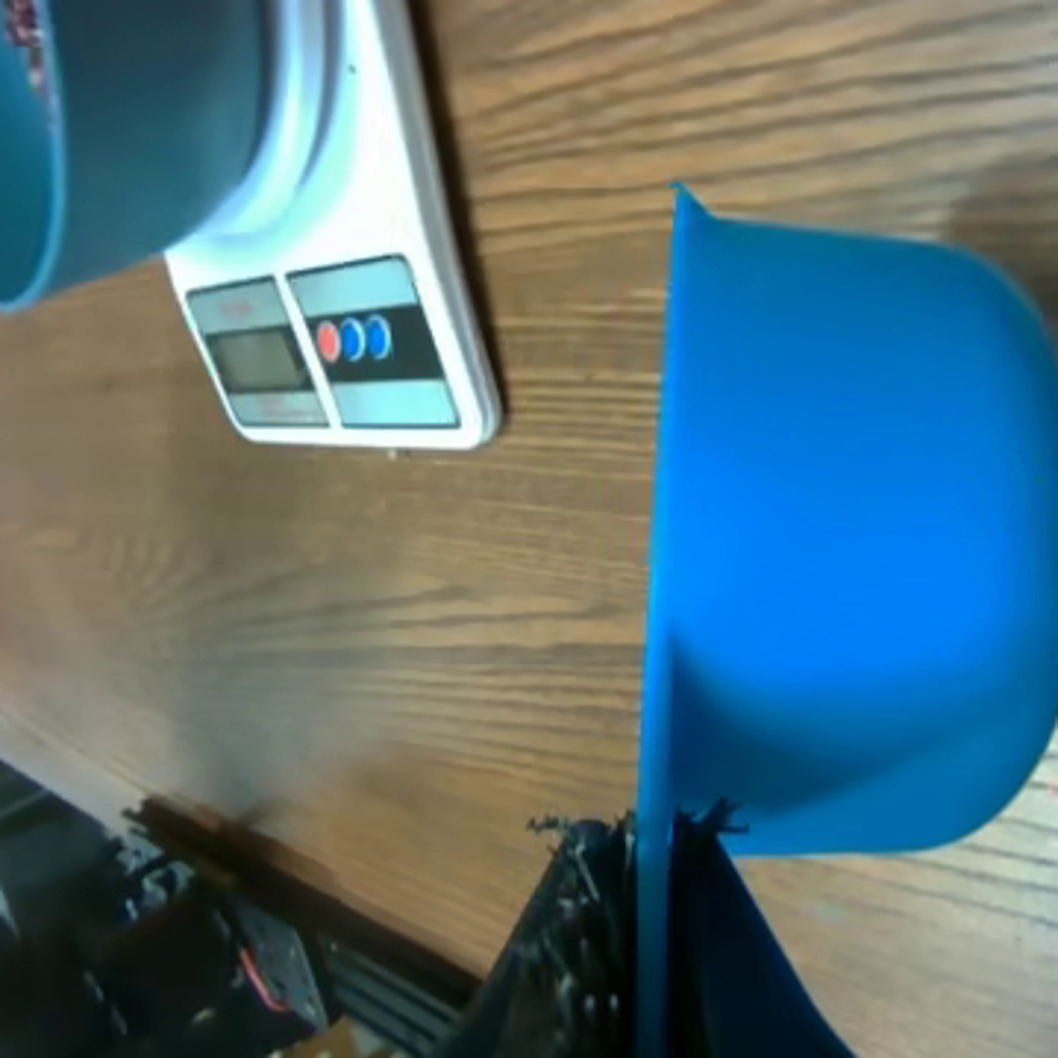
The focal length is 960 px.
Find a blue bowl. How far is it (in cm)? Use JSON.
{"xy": [154, 72], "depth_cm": 21.9}
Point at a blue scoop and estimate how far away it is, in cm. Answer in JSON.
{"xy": [871, 530], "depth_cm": 9.8}
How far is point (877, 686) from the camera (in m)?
0.099
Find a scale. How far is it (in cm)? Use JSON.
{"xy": [315, 277], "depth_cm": 30.5}
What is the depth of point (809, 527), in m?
0.097
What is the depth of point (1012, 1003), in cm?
25.4
